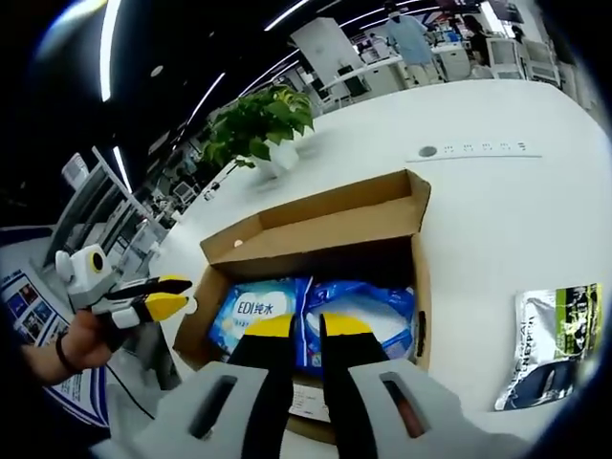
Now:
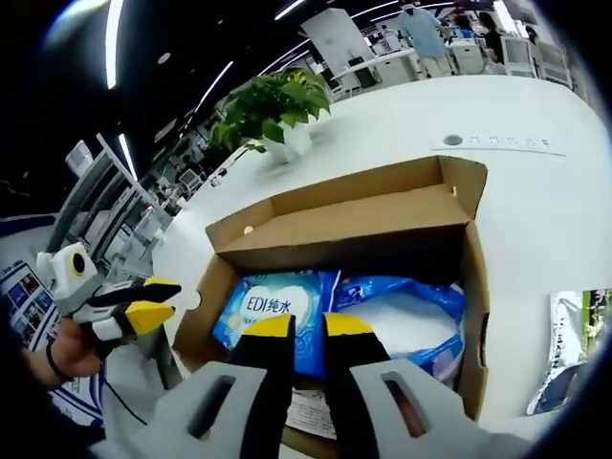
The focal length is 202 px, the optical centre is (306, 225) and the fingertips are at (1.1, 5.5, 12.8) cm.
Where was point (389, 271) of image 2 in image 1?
[352, 276]
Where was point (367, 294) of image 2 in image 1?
[331, 296]
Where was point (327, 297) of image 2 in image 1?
[301, 300]
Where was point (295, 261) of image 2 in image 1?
[278, 270]
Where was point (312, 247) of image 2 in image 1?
[291, 257]
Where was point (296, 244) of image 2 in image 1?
[279, 255]
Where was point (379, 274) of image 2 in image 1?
[344, 279]
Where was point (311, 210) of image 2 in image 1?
[293, 225]
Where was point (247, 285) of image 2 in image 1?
[237, 292]
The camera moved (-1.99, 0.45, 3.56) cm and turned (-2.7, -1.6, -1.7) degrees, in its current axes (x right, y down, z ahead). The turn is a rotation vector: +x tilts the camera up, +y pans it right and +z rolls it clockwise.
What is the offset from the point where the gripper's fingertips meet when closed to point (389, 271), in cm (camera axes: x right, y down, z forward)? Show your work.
In image 1: (352, 276)
Lens distortion: too large to triangulate
Depth by eye ≈ 15.3 cm
Right of the camera ≈ 6.8 cm
Down from the camera ≈ 3.7 cm
Offset = (right, down, depth) − fingertips = (6.8, 3.7, 15.3) − (1.1, 5.5, 12.8) = (5.7, -1.8, 2.5) cm
Would closing now pinch that exact spot? no
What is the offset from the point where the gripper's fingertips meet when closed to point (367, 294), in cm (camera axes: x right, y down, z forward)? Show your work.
In image 1: (331, 296)
Lens distortion: too large to triangulate
Depth by eye ≈ 14.1 cm
Right of the camera ≈ 4.6 cm
Down from the camera ≈ 5.1 cm
Offset = (right, down, depth) − fingertips = (4.6, 5.1, 14.1) − (1.1, 5.5, 12.8) = (3.5, -0.4, 1.3) cm
Would closing now pinch that exact spot? maybe
